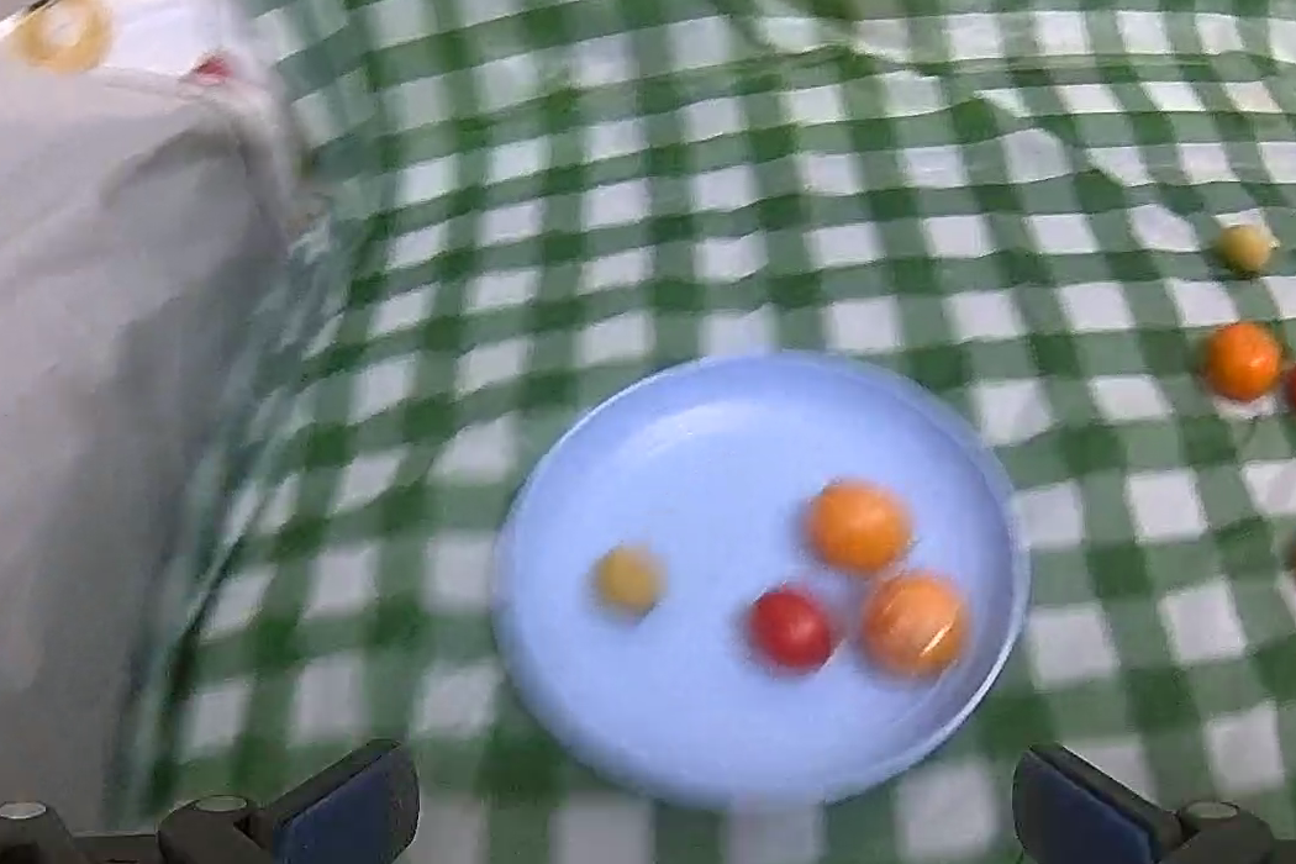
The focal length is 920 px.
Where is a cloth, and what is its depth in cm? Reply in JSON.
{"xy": [907, 41], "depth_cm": 51.0}
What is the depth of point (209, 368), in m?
0.399
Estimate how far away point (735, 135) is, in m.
0.506
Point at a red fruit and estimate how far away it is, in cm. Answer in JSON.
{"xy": [791, 631], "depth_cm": 32.6}
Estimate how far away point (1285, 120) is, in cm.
47.2
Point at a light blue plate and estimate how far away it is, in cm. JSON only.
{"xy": [701, 464], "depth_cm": 38.6}
